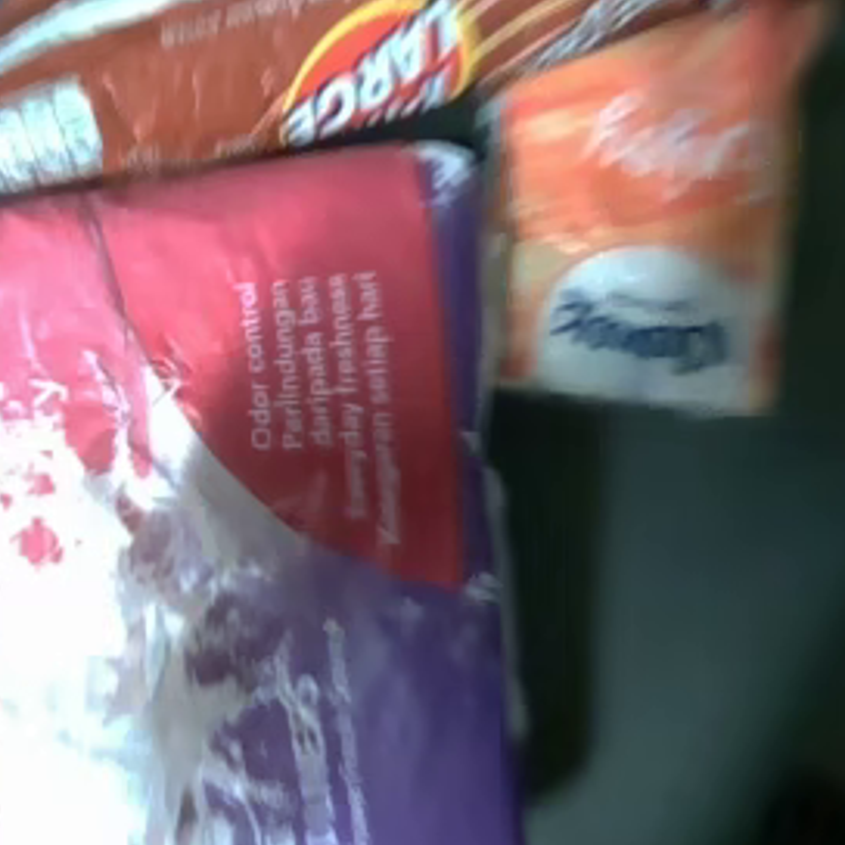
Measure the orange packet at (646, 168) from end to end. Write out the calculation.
Actual size ≈ 5.9 cm
Endpoints: (613, 400), (667, 25)
Size in the image = sqrt((667 - 613)^2 + (400 - 25)^2) = 379 px
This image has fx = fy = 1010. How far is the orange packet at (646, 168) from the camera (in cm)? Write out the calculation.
Depth = focal length * actual size / size in the image = 1010 * 5.9 / 379 = 15.7 cm
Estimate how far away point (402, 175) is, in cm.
14.2
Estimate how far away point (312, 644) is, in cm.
14.6
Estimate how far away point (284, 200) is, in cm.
14.1
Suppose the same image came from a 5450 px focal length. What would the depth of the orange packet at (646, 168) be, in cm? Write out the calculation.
Depth = focal length * actual size / size in the image = 5450 * 5.9 / 379 = 84.8 cm
